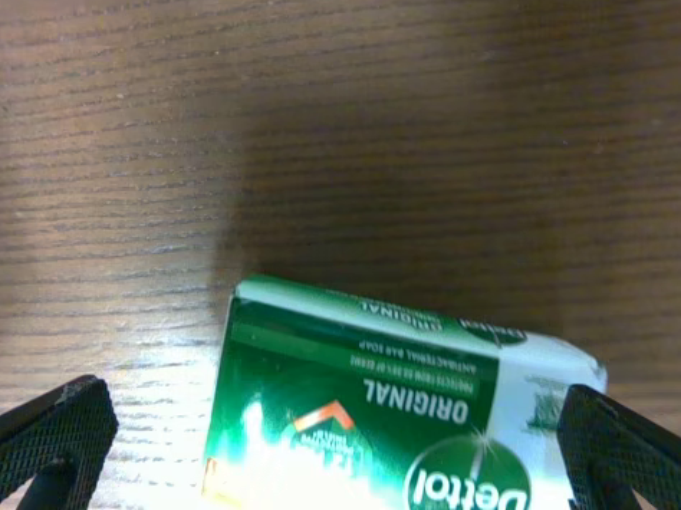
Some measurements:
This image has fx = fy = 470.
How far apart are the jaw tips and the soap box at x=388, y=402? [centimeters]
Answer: ~1.4 cm
